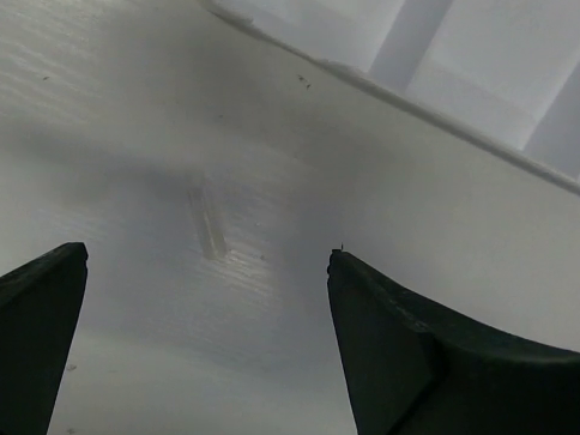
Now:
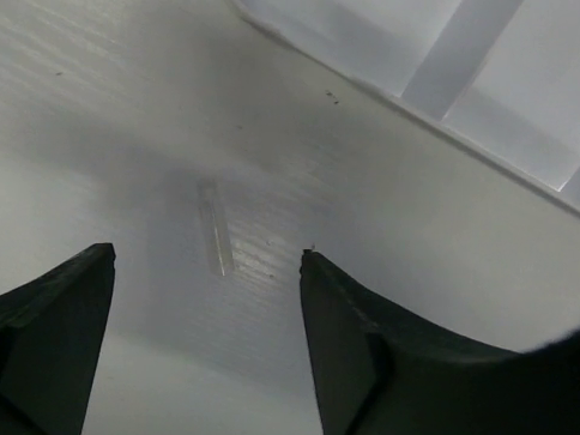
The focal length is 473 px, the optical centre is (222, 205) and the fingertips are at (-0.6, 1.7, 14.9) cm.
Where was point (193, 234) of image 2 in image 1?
[185, 222]
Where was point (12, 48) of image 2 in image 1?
out of view
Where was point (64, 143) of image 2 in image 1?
[53, 145]
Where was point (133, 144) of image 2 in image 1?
[120, 141]
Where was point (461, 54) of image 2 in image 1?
[417, 31]
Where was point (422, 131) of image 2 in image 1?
[390, 106]
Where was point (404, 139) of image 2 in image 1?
[375, 116]
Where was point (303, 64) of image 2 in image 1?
[274, 52]
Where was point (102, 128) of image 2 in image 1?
[89, 128]
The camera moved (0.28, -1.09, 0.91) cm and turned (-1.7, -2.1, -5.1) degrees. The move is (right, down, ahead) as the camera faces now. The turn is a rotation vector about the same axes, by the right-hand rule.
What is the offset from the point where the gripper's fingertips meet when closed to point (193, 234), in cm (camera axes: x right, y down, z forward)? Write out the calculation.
Same point in image 1: (185, 222)
Lens distortion: small
Corrected for the turn = (185, 222) rotated by (1.7, 2.1, 5.1) degrees = (202, 205)
Disparity in y = 205 - 234 = -29 px
Pixels from centre = 205 - 205 = 0 px
Depth = (focal length * move down - pixels from centre * move ahead) / disparity = (473 * (-1.09) - 0 * 0.91) / (-29) = (-515.57 - 0) / (-29) = -515.57 / (-29) = 17.8 cm
Right of the camera = (x - centre x) * depth / focal length = (193 - 222) * 17.8 / 473 = -1.1 cm
Down from the camera = (y - centre y) * depth / focal length = (234 - 205) * 17.8 / 473 = 1.1 cm
Offset = (right, down, depth) - fingertips = (-1.1, 1.1, 17.8) - (-0.6, 1.7, 14.9) = (-0.5, -0.6, 2.9) cm
Between the fingers? no
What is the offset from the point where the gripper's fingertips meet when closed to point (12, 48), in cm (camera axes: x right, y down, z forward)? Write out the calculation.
Same point in image 1: out of view, so can't triangulate
Estimated depth ≈ 15.3 cm
Right of the camera = (x - centre x) * depth / focal length = (12 - 222) * 15.3 / 473 = -6.8 cm
Down from the camera = (y - centre y) * depth / focal length = (48 - 205) * 15.3 / 473 = -5.1 cm
Offset = (right, down, depth) - fingertips = (-6.8, -5.1, 15.3) - (-0.6, 1.7, 14.9) = (-6.2, -6.8, 0.4) cm
Between the fingers? no
